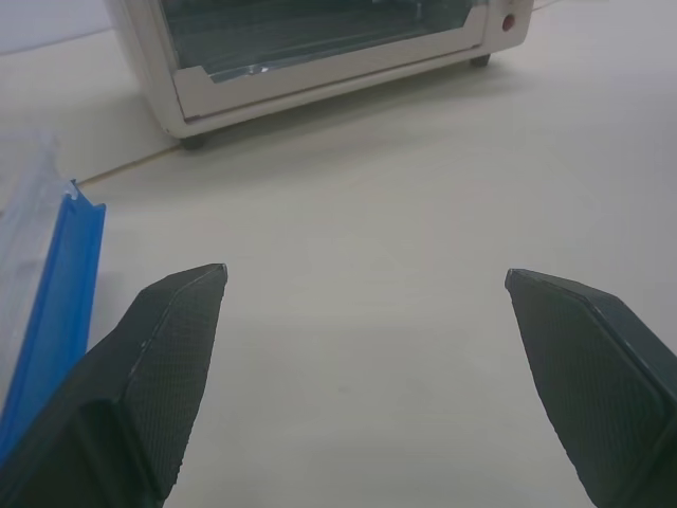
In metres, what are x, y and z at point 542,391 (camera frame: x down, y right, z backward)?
(0.028, 0.041, -0.084)

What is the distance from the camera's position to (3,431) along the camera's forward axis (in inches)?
3.98

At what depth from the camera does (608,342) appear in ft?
0.220

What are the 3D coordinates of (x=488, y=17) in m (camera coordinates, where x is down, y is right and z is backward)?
(-0.184, 0.115, -0.319)

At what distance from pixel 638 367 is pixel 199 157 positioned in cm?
28.1

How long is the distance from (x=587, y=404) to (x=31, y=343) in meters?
0.142

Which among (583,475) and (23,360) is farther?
(23,360)

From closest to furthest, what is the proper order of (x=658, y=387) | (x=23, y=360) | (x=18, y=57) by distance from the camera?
(x=658, y=387) < (x=23, y=360) < (x=18, y=57)

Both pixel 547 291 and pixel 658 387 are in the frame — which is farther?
pixel 547 291

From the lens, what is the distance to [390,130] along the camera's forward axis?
0.297m

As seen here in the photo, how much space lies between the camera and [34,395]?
0.373 ft

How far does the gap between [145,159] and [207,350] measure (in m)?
0.250

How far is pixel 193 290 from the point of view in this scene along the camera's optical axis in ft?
0.265

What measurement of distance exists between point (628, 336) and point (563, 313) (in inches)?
0.53

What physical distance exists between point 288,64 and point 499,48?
181mm

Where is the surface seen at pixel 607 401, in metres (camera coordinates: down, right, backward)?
(0.024, 0.043, -0.067)

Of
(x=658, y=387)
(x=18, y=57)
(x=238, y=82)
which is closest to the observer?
(x=658, y=387)

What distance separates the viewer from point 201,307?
0.278 ft

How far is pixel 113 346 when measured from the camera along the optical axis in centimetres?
6.3

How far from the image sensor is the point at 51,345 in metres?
0.127

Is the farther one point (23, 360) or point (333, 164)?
point (333, 164)

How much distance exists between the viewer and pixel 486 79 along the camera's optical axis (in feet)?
1.140

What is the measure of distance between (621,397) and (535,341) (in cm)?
2.5
